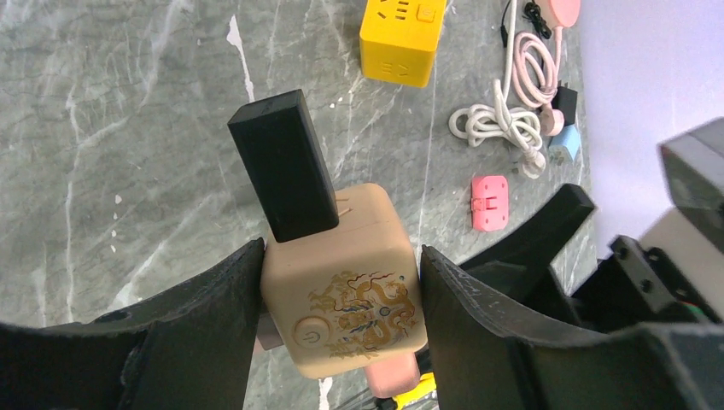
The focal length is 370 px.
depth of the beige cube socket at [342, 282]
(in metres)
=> About 0.127 m.
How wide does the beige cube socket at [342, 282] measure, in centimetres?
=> Something like 5.5 cm.
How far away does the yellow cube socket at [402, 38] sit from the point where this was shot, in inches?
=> Roughly 10.8 in.
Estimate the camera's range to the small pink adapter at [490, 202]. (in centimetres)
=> Maybe 43.2 cm.
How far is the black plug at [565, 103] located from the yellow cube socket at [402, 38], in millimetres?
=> I'd say 365 mm.
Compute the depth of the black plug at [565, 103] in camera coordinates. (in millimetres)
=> Maybe 526 mm.
